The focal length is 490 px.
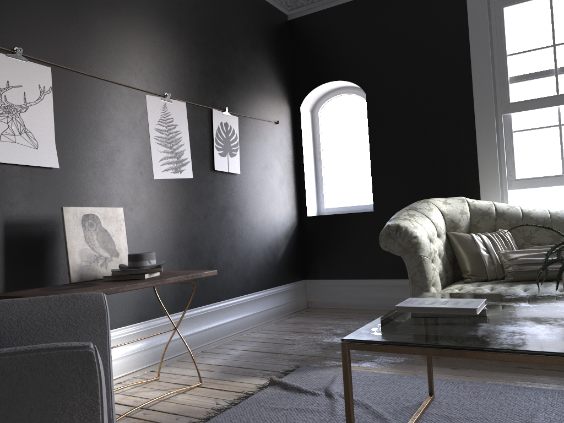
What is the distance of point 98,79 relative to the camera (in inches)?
135

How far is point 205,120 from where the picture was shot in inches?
174

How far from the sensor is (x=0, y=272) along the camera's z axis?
2750 mm

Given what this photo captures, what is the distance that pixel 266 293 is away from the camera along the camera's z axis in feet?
16.7

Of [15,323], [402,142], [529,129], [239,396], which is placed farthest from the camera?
[402,142]

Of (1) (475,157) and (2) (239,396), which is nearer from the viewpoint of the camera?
(2) (239,396)

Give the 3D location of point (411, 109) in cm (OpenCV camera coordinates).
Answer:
(137, -119, 518)

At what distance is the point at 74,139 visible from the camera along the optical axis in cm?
322

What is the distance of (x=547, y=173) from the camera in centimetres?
452

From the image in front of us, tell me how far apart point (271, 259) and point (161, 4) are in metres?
2.65

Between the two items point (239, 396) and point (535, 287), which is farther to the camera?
point (535, 287)

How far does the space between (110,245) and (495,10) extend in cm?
411

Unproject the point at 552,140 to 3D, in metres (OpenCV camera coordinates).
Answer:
(2.49, -0.75, 4.49)

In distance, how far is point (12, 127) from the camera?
113 inches

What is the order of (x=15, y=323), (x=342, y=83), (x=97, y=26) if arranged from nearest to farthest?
(x=15, y=323) → (x=97, y=26) → (x=342, y=83)

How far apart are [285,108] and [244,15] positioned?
1.13m

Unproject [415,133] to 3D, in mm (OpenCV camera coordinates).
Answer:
(1410, -926, 5157)

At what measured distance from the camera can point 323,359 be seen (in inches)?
138

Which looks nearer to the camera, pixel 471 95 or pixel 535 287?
pixel 535 287

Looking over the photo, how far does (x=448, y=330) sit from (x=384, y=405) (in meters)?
1.03

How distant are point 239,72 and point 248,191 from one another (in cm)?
121

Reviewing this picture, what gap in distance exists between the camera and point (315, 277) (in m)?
5.78

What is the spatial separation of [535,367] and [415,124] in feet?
9.50
